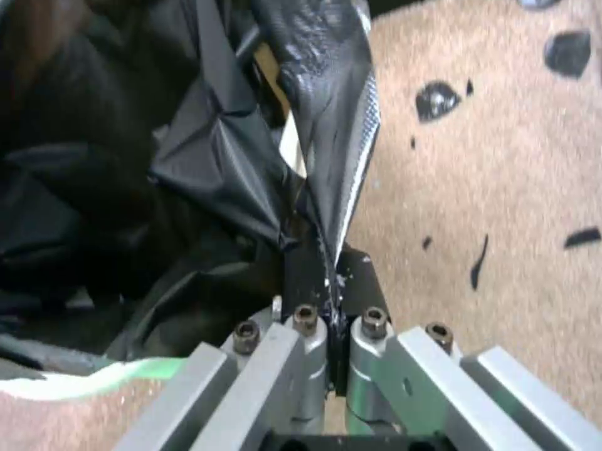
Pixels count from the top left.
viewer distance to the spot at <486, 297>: 33.7 cm
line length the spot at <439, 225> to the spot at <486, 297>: 8.2 cm
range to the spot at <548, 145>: 37.3 cm
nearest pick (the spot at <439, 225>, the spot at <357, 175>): The spot at <357, 175>
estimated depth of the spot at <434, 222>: 38.3 cm
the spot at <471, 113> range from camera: 41.8 cm
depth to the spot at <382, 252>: 39.0 cm
